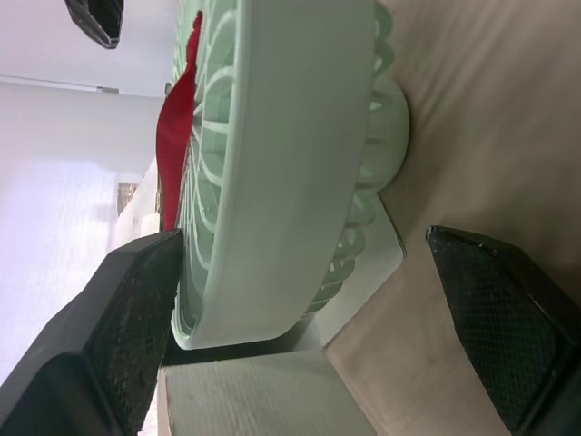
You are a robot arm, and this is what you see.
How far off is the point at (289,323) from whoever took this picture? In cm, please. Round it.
9 cm
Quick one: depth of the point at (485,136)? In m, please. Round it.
0.09 m
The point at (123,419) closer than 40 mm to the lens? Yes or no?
No
